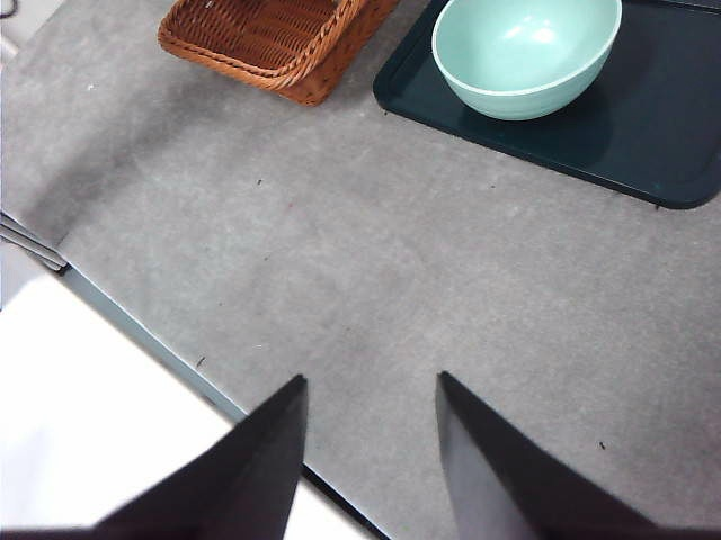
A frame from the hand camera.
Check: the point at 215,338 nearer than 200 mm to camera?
No
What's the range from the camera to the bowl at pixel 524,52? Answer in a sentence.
The bowl at pixel 524,52 sits about 387 mm away.
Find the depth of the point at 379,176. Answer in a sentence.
I'd say 397 mm.
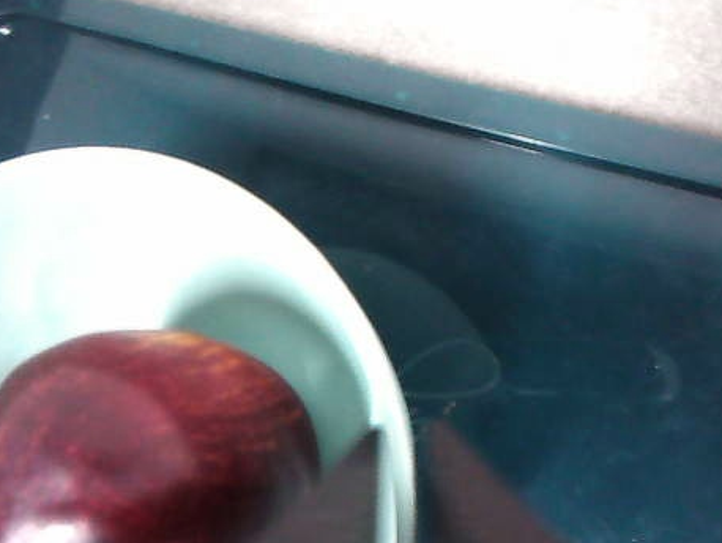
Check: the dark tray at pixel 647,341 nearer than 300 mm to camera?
Yes
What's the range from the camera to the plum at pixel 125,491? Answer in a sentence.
The plum at pixel 125,491 sits about 113 mm away.
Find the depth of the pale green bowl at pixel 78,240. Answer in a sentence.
I'd say 148 mm.
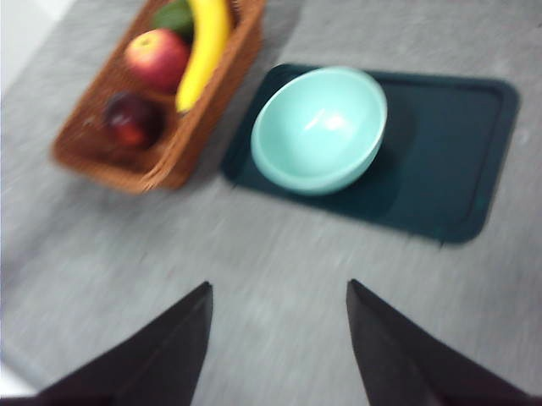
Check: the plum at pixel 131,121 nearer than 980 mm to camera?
Yes
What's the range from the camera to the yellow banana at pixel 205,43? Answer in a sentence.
The yellow banana at pixel 205,43 sits about 436 mm away.
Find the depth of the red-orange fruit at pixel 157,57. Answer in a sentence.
I'd say 445 mm.
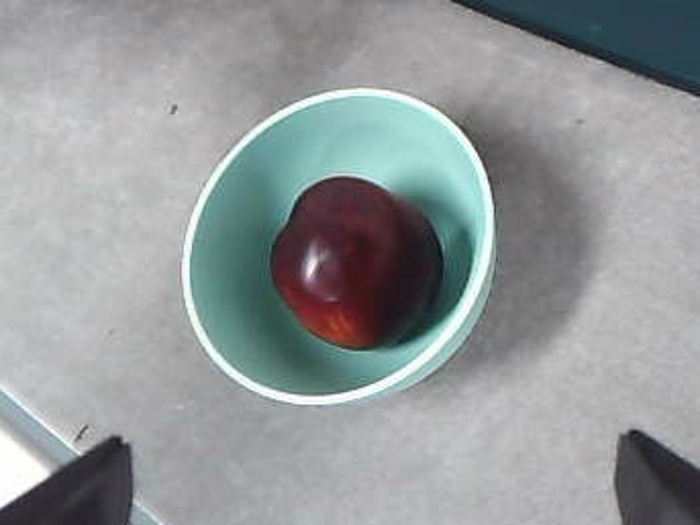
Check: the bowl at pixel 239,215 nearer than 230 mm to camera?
No
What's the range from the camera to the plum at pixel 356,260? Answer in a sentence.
The plum at pixel 356,260 sits about 320 mm away.
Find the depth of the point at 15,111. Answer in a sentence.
I'd say 491 mm.
